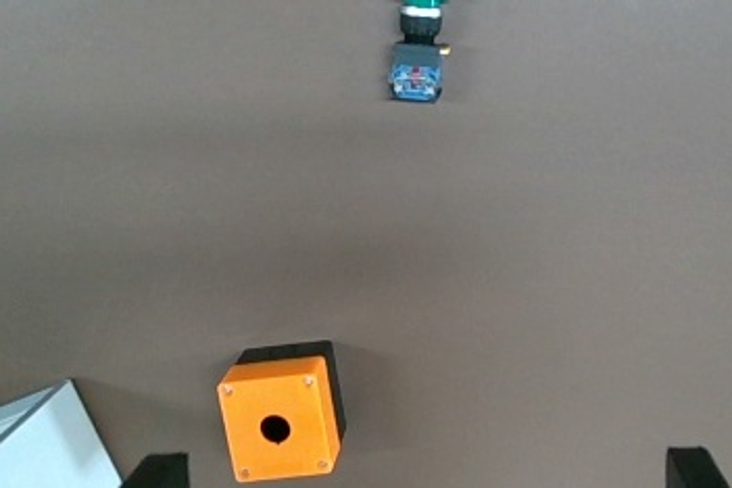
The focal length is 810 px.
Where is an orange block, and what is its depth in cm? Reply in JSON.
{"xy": [280, 405], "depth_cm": 57.4}
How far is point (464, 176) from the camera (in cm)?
60.5
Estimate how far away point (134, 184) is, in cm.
60.9
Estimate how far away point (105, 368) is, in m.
0.636
